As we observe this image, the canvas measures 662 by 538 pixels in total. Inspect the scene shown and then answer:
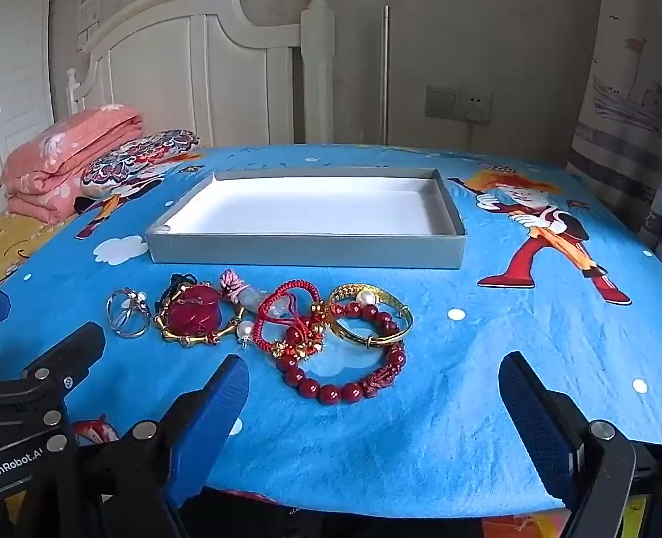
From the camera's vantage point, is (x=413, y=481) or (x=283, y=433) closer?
(x=413, y=481)

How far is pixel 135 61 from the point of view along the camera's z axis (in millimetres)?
1054

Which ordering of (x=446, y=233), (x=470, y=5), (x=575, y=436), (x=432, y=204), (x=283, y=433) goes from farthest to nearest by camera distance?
(x=470, y=5), (x=432, y=204), (x=446, y=233), (x=283, y=433), (x=575, y=436)

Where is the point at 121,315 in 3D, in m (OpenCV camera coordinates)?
(-0.179, 0.038, 0.255)

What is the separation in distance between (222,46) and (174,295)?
1005 millimetres

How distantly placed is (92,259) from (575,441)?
1.430 feet

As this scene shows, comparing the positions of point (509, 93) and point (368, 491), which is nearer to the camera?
point (368, 491)

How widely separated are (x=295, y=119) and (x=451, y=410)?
0.966 meters

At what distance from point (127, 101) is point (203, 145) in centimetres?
50.1

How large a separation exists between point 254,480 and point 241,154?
0.554m

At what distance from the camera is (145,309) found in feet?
0.807

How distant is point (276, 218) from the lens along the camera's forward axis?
0.370 meters

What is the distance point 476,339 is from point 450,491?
0.356ft

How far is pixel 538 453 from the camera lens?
72 millimetres

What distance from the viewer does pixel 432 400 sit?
179 millimetres

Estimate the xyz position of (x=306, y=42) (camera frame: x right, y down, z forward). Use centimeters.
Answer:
(-8.5, -60.6, 79.3)

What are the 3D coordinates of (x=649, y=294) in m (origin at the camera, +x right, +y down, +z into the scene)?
(0.299, 0.026, 0.227)

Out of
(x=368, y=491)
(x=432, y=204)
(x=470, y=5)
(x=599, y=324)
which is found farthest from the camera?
(x=470, y=5)

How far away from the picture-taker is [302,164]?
539 millimetres

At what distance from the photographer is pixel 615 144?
1.388ft

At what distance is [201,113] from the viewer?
3.492 ft

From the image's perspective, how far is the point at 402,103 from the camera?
2.797 ft

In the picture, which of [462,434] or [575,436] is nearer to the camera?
[575,436]
